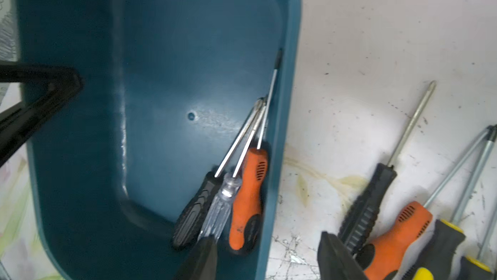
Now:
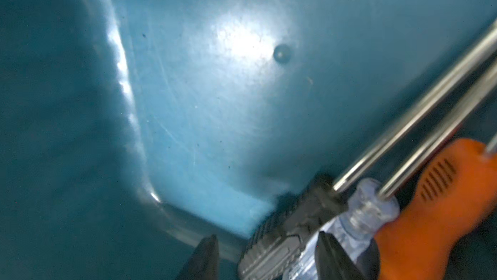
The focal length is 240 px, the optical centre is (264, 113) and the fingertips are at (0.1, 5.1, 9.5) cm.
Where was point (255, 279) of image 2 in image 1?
[179, 239]
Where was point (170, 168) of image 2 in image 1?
[138, 180]
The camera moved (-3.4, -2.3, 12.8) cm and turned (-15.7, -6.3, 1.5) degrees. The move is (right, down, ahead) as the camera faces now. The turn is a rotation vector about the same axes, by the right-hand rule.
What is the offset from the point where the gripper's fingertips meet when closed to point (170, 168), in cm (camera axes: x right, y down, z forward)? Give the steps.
Match in image 1: (138, 180)
Lens distortion: small, but non-square pixels can throw off triangulation
Estimated depth ≈ 12.1 cm
Right of the camera ≈ -4.8 cm
Down from the camera ≈ 2.6 cm
Offset = (right, down, depth) - fingertips = (-4.8, 2.6, 12.1) - (0.1, 5.1, 9.5) = (-4.9, -2.5, 2.6) cm
Would closing now pinch that exact spot? no
